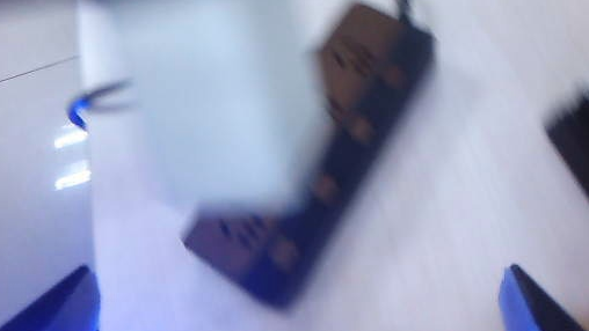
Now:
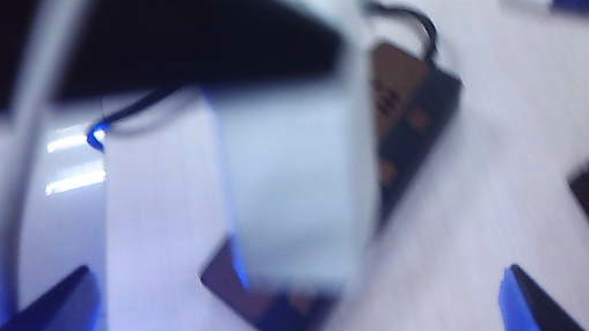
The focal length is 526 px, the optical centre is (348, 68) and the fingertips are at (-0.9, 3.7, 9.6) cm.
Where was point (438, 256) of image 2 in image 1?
[418, 208]
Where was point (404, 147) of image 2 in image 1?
[378, 103]
